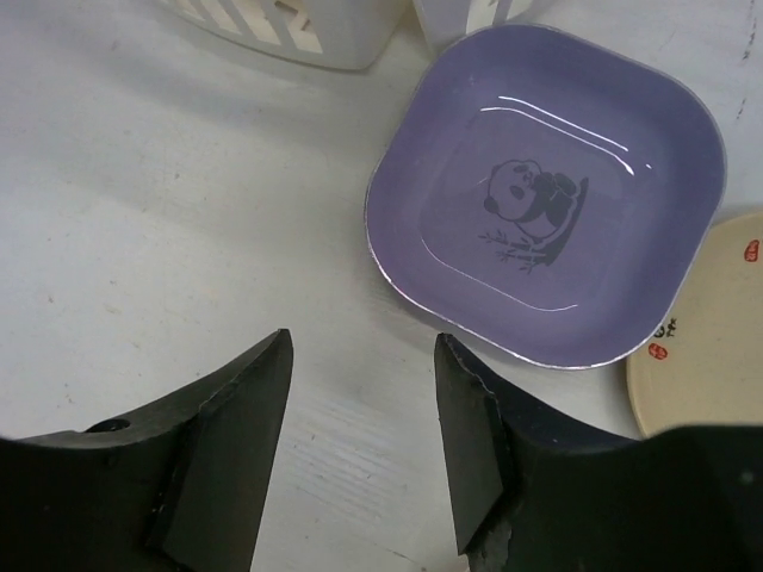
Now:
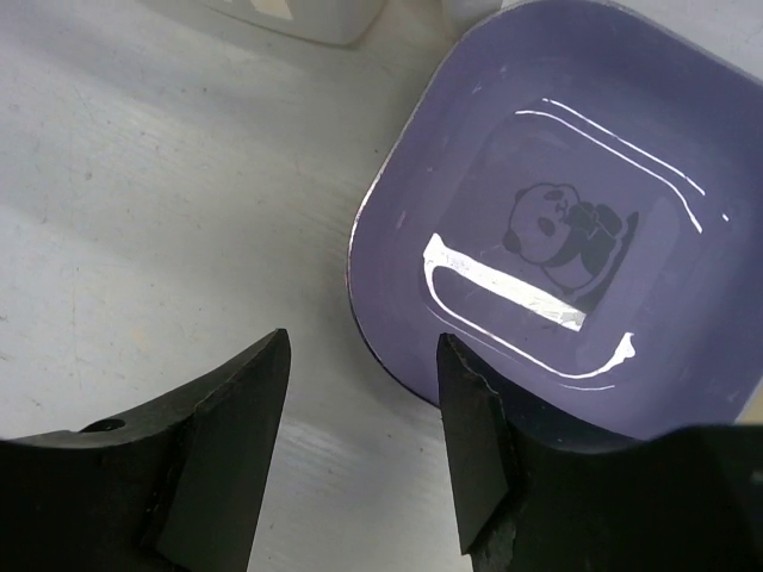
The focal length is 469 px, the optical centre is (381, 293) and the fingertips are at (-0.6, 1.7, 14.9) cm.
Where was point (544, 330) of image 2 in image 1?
[521, 271]
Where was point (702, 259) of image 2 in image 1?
[636, 202]
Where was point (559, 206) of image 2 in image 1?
[526, 176]
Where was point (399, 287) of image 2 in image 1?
[407, 248]
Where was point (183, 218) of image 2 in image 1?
[244, 202]
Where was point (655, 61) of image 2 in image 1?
[587, 65]
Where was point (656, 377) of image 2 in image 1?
[611, 300]
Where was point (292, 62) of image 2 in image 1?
[323, 87]
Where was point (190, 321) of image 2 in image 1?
[249, 278]
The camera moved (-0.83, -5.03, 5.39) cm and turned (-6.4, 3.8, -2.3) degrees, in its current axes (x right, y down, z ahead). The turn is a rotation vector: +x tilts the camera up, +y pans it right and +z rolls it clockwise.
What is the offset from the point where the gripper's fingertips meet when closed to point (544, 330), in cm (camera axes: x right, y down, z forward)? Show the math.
Same point in image 1: (521, 271)
Lens distortion: small
Corrected for the turn = (521, 271) rotated by (6.4, -3.8, 2.3) degrees = (491, 224)
Shift in y = 224 − 330 = -106 px
Pixels from centre = 224 − 293 = -69 px
Depth = (focal length × move down − pixels from centre × move ahead) / shift = (469 × (-5.03) − (-69) × 5.39) / (-106) = (-2359.07 − (-371.91)) / (-106) = -1987.16 / (-106) = 18.7 cm
Right of the camera = (x − centre x) × depth / focal length = (544 − 381) × 18.7 / 469 = 6.5 cm
Down from the camera = (y − centre y) × depth / focal length = (330 − 293) × 18.7 / 469 = 1.5 cm
From the fingertips = (right, down, depth) − fingertips = (6.5, 1.5, 18.7) − (-0.6, 1.7, 14.9) = (7.1, -0.2, 3.8) cm
Between the fingers? no
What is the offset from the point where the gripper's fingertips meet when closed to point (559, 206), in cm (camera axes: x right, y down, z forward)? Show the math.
Same point in image 1: (526, 176)
Lens distortion: small
Corrected for the turn = (526, 176) rotated by (6.4, -3.8, 2.3) degrees = (503, 127)
Shift in y = 127 − 206 = -79 px
Pixels from centre = 127 − 293 = -166 px
Depth = (focal length × move down − pixels from centre × move ahead) / shift = (469 × (-5.03) − (-166) × 5.39) / (-79) = (-2359.07 − (-894.74)) / (-79) = -1464.33 / (-79) = 18.5 cm
Right of the camera = (x − centre x) × depth / focal length = (559 − 381) × 18.5 / 469 = 7.0 cm
Down from the camera = (y − centre y) × depth / focal length = (206 − 293) × 18.5 / 469 = -3.4 cm
From the fingertips = (right, down, depth) − fingertips = (7.0, -3.4, 18.5) − (-0.6, 1.7, 14.9) = (7.6, -5.1, 3.6) cm
Between the fingers? no
